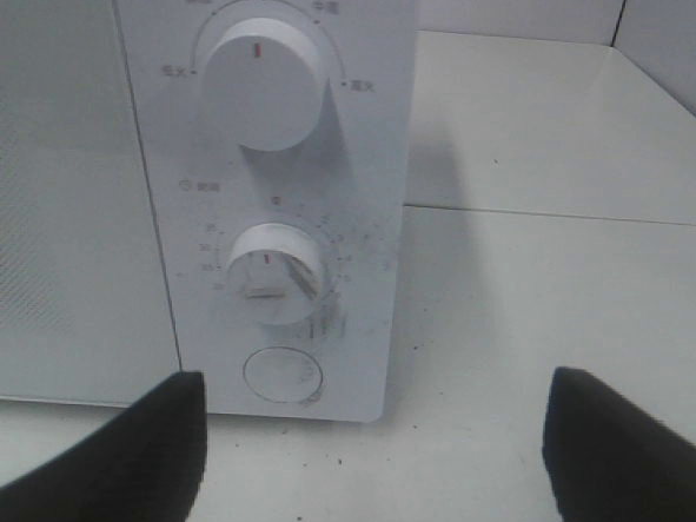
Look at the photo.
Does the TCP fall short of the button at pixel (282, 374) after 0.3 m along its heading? No
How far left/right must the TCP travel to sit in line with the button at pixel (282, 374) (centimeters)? Roughly 4 cm to the left for the button at pixel (282, 374).
